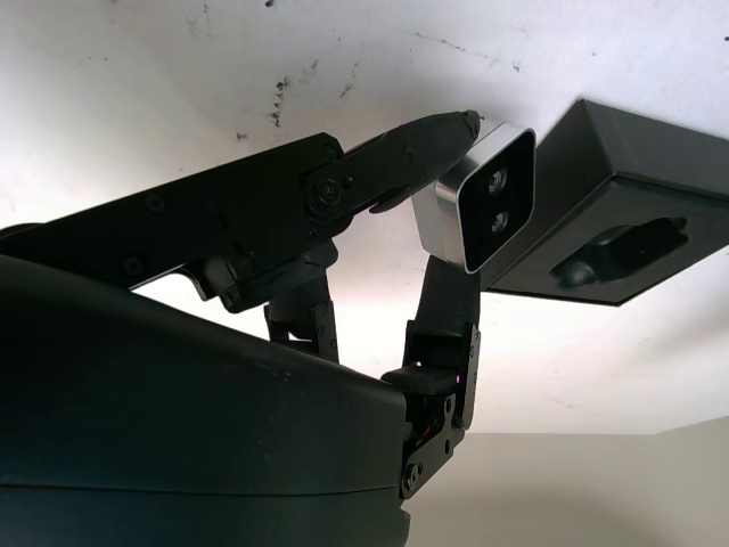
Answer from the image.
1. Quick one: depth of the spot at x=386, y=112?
17.0 cm
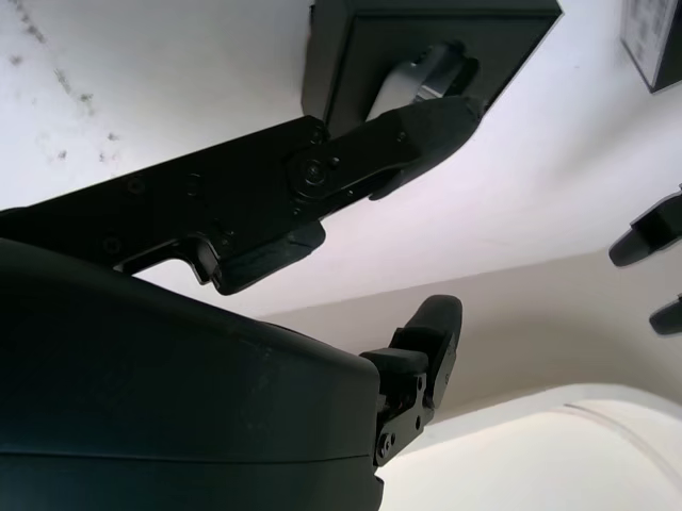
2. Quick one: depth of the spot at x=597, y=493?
91.7 cm
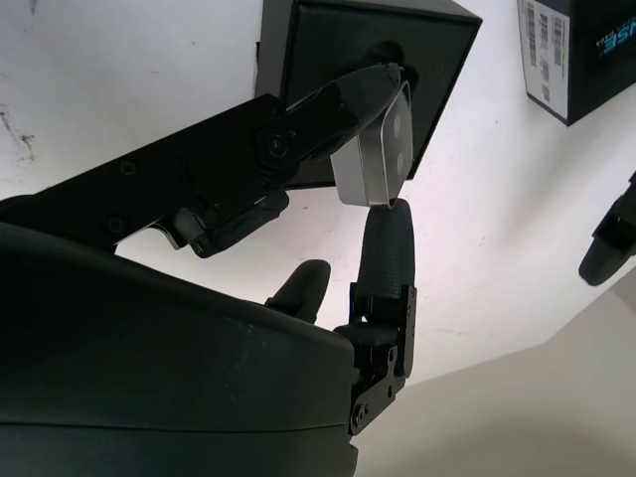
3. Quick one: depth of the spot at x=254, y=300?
32.8 cm
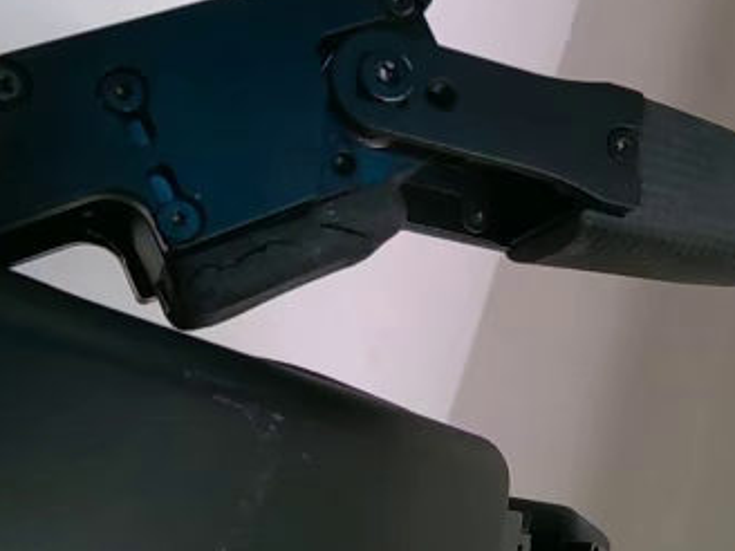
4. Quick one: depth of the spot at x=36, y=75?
7.9 cm
